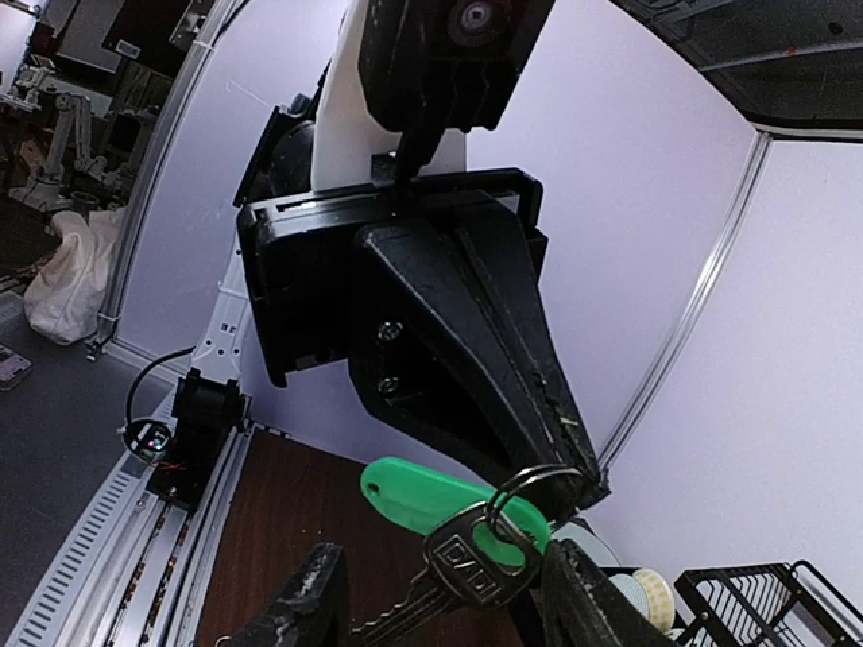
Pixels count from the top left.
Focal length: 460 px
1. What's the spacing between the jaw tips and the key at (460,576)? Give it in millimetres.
7
